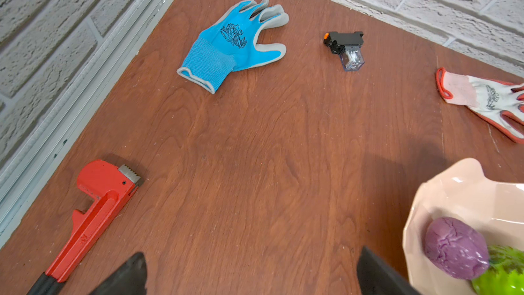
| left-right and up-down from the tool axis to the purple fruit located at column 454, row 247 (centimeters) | right: 22.7, down: 12.7 |
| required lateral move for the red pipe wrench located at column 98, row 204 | left |
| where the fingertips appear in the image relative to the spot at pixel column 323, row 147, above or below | below |
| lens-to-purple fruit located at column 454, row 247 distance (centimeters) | 24.2 |
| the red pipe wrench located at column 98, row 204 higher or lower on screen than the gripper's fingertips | higher |
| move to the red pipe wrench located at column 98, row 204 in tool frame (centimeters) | left: 16.8, down: 7.9, forward: 11.3 |
